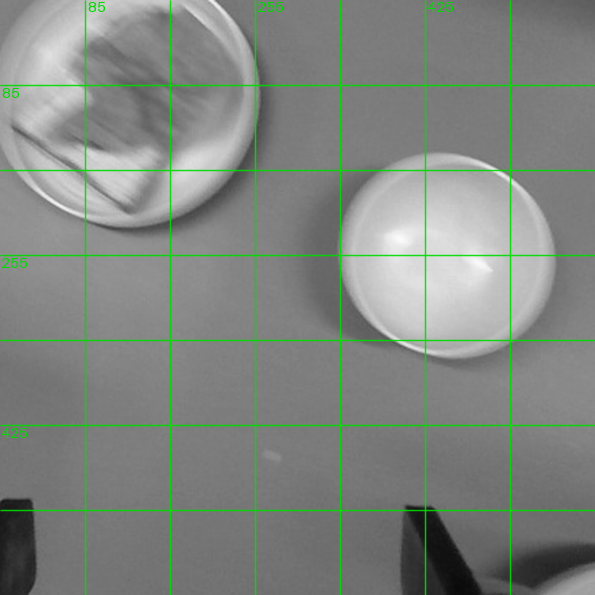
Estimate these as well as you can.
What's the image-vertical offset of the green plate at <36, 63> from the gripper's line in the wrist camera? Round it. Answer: Looks like 22 cm up.
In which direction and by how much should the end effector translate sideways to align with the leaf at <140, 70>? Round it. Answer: Close to 8 cm left.
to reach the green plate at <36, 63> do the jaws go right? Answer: no
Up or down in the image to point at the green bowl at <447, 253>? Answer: Up, as the camera sees it.
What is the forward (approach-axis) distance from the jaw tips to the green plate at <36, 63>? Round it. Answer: Approximately 35 cm.
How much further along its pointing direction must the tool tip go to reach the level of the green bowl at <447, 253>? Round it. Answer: Approximately 30 cm.
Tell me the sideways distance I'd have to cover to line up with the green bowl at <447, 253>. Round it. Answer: 15 cm right, approximately.
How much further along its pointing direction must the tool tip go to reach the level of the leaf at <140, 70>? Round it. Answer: 32 cm.
